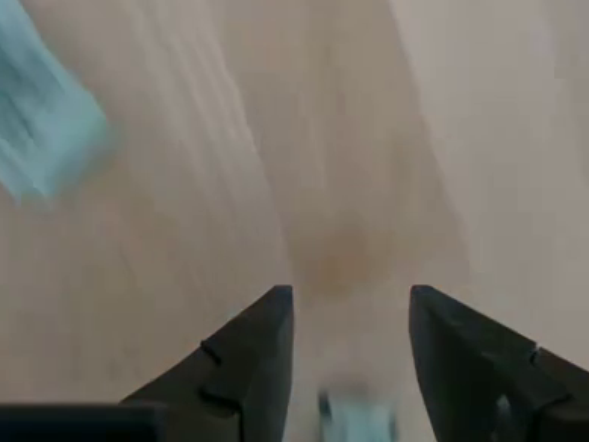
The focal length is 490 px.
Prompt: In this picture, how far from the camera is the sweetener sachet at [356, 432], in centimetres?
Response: 13.1 centimeters

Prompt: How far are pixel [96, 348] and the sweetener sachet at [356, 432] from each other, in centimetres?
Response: 7.1 centimeters

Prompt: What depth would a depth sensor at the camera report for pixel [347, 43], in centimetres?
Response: 13.4 centimeters

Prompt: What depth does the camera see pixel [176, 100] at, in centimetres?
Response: 12.6 centimeters

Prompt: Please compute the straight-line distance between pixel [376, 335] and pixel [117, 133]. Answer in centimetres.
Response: 8.7 centimeters

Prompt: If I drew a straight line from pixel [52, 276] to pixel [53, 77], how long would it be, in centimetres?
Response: 4.8 centimeters

